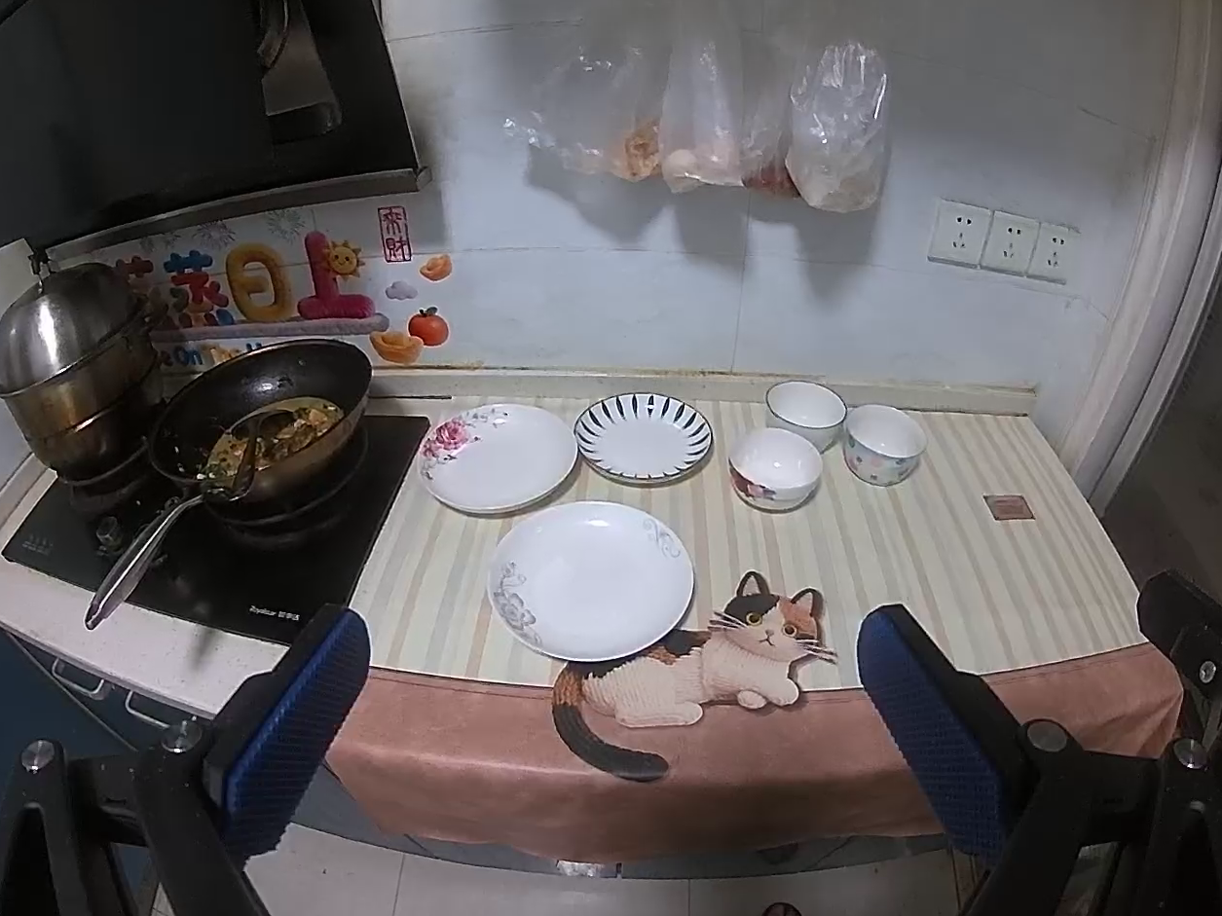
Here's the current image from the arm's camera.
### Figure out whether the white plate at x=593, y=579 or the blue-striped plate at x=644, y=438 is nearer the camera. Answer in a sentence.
Between the white plate at x=593, y=579 and the blue-striped plate at x=644, y=438, the nearer to the camera turns out to be the white plate.

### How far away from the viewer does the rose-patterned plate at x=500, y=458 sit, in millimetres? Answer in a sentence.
The rose-patterned plate at x=500, y=458 lies at roughly 833 mm from the camera.

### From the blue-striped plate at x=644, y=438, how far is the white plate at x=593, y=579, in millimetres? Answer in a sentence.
Measured in 3D, the distance from the blue-striped plate at x=644, y=438 to the white plate at x=593, y=579 is 267 mm.

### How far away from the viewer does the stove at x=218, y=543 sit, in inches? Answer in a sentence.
The stove at x=218, y=543 has a depth from the camera of 26.6 in.

